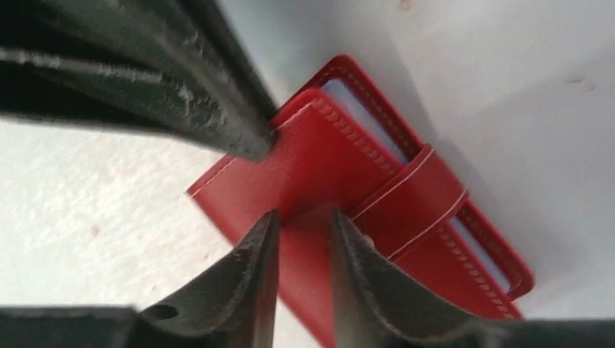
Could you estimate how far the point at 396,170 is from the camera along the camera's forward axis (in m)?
0.136

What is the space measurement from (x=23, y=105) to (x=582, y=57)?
159 millimetres

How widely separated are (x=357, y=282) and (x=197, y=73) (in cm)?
6.2

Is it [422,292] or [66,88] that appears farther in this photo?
[66,88]

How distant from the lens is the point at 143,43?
10.5 centimetres

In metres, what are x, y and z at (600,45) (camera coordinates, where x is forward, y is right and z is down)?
(0.135, 0.087, -0.038)

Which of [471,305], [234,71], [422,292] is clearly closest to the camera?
[422,292]

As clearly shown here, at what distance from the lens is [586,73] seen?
0.452 ft

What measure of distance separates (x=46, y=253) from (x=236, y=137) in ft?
0.478

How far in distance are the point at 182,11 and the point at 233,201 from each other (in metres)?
0.065

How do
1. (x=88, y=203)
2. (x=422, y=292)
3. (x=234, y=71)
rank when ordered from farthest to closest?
(x=88, y=203) → (x=234, y=71) → (x=422, y=292)

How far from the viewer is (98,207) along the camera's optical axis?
0.204 meters

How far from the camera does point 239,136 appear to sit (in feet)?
0.431

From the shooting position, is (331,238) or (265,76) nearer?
(331,238)

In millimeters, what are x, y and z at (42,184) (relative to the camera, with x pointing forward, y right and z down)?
(209, -120, 5)

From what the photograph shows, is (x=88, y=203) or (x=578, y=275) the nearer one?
(x=578, y=275)

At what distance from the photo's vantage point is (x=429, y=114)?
0.504 feet

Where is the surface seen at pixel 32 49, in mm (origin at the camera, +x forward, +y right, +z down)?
(106, -64, -29)

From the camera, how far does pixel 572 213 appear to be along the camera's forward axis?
0.151m

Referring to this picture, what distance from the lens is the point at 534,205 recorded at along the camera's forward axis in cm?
15.3

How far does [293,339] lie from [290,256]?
0.199ft

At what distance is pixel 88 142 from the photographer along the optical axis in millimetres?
195

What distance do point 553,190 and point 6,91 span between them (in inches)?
6.43
